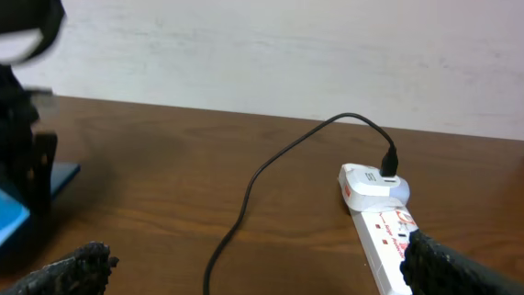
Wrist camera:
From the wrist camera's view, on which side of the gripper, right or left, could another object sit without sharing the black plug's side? left
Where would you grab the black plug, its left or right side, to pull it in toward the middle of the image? left
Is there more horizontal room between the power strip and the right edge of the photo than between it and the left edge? no
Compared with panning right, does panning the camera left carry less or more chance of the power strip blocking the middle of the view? less
